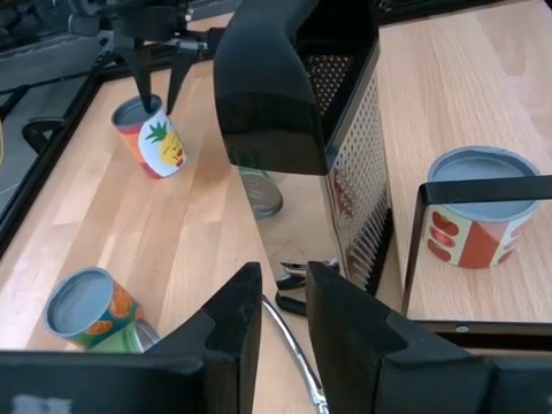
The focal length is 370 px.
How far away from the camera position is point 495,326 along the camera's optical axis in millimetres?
247

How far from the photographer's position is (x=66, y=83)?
278.8 centimetres

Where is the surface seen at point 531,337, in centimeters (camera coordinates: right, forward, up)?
(16.6, 25.3, -8.5)

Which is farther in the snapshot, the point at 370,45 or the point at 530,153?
the point at 530,153

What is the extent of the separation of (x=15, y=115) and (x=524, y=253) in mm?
3285

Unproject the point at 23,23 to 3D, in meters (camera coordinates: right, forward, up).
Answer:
(-2.388, 3.330, 1.738)

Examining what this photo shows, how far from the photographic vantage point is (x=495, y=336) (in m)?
0.259

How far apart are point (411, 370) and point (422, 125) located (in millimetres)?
360

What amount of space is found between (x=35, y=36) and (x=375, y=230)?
421.8 cm

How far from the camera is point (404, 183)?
334 millimetres

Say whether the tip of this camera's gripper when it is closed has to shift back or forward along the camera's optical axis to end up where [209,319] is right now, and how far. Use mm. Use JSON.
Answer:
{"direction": "back", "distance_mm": 41}

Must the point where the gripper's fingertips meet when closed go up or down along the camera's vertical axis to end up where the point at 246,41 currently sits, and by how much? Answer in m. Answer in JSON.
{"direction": "up", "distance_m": 0.084}

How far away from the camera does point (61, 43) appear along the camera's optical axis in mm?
3348

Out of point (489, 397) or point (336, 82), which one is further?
point (336, 82)

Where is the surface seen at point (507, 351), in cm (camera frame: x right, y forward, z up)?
(16.5, 27.5, -10.3)

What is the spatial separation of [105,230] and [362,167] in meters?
0.326

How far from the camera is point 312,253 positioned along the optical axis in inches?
9.61

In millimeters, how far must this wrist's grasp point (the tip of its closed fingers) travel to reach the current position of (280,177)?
91

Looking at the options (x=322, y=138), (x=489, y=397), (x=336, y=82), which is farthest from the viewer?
(x=336, y=82)

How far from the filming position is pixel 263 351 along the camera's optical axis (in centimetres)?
30.5

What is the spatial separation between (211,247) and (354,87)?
9.38 inches

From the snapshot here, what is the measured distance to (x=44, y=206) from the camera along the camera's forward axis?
487 mm

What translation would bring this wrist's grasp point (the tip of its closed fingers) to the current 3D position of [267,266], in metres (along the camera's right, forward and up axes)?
(-0.011, 0.248, -0.036)

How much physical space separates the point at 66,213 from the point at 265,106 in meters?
0.413

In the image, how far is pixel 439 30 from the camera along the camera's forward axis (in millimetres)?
475

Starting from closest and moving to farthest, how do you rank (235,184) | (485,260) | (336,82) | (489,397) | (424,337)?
1. (489,397)
2. (424,337)
3. (336,82)
4. (485,260)
5. (235,184)
